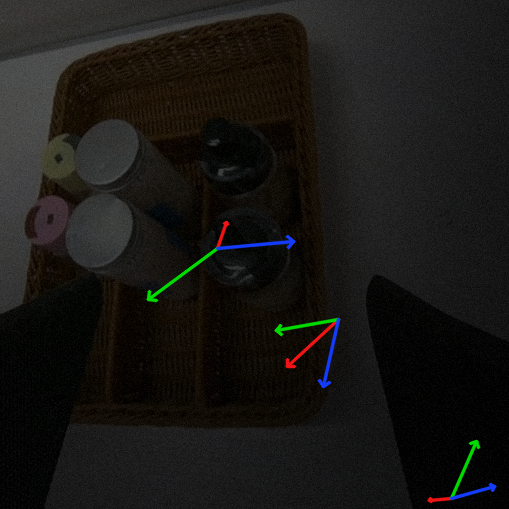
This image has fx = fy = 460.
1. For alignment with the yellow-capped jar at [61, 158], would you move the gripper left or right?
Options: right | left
left
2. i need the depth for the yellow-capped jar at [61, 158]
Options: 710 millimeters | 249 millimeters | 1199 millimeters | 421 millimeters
421 millimeters
